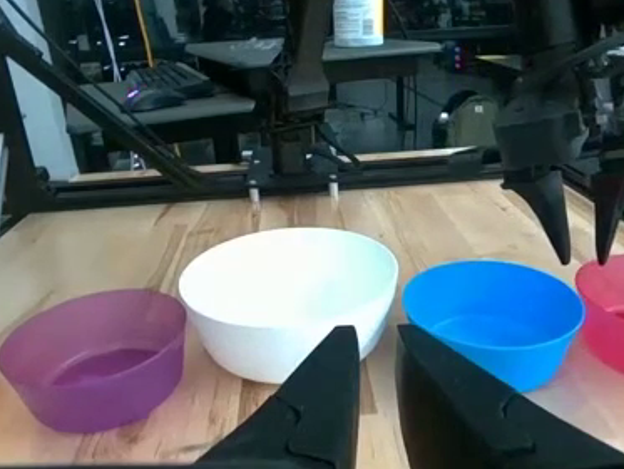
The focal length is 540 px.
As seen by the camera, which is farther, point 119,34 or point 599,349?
point 119,34

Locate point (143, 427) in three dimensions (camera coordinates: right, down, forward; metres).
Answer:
(-0.105, 0.121, 0.340)

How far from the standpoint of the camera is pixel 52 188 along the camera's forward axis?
78.1 cm

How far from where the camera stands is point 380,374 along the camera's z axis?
0.372m

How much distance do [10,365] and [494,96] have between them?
11.383ft

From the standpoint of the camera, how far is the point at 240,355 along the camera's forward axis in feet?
1.155

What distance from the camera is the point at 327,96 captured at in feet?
2.323

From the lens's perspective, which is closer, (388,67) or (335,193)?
(335,193)

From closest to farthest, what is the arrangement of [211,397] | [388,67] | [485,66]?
[211,397] < [388,67] < [485,66]

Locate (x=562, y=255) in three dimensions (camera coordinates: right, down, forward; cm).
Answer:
(19.4, 1.6, 41.4)

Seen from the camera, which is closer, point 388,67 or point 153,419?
point 153,419

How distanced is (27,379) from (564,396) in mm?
350

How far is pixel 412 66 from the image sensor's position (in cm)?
116.8

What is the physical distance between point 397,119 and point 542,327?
10.741 ft

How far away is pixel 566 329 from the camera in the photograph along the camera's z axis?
36.0 cm

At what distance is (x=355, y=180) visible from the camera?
2.501 feet

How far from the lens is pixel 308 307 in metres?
0.448

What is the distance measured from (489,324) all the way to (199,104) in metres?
0.866

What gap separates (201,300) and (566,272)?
1.082ft

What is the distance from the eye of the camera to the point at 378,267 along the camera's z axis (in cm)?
41.5

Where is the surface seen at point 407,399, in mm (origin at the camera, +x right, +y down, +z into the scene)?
(16, 28, 91)

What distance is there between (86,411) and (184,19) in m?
3.473

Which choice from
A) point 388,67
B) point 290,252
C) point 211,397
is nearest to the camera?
point 211,397
